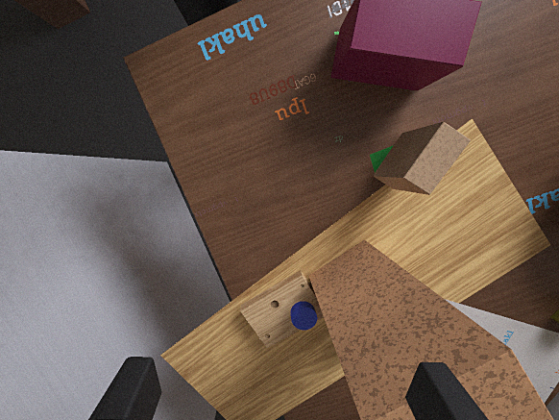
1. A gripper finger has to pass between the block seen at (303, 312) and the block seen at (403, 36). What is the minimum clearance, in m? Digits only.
0.266
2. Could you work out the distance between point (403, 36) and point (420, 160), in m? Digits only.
0.121
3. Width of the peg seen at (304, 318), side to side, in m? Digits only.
0.037
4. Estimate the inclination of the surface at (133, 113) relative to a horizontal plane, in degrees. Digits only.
0
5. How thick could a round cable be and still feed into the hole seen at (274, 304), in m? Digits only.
0.013
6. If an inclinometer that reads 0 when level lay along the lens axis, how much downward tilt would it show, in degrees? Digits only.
81
